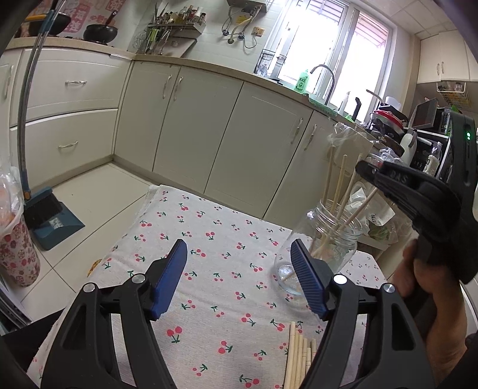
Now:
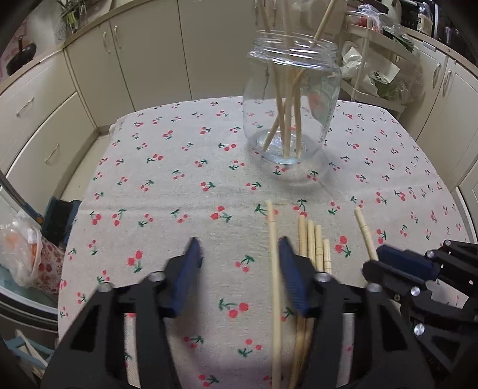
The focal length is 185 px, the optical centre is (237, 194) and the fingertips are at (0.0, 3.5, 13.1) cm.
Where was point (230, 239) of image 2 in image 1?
[252, 338]
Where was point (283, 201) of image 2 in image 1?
[288, 320]
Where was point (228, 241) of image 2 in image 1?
[251, 339]
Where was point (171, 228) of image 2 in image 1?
[209, 318]
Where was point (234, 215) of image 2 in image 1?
[256, 322]
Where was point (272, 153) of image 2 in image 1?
[288, 284]
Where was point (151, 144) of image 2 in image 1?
[195, 237]
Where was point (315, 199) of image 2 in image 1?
[308, 322]
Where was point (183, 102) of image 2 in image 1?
[224, 206]
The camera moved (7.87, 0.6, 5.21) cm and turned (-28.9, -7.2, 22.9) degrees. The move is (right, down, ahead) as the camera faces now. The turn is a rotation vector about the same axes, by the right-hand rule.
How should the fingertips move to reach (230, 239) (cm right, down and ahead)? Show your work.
Match in image 1: (252, 338)
Lens distortion: too large to triangulate
Depth ≈ 13.2 cm
Right of the camera = (x − centre x) × depth / focal length = (230 − 237) × 13.2 / 185 = -0.5 cm
Down from the camera = (y − centre y) × depth / focal length = (239 − 194) × 13.2 / 185 = 3.2 cm
Offset = (right, down, depth) − fingertips = (-0.5, 3.2, 13.2) − (0.0, 3.5, 13.1) = (-0.5, -0.3, 0.1) cm
Between the fingers? yes
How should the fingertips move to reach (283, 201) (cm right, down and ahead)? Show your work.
Match in image 1: (288, 320)
Lens distortion: too large to triangulate
Depth ≈ 15.1 cm
Right of the camera = (x − centre x) × depth / focal length = (283 − 237) × 15.1 / 185 = 3.8 cm
Down from the camera = (y − centre y) × depth / focal length = (201 − 194) × 15.1 / 185 = 0.6 cm
Offset = (right, down, depth) − fingertips = (3.8, 0.6, 15.1) − (0.0, 3.5, 13.1) = (3.8, -2.9, 2.0) cm
Between the fingers? no
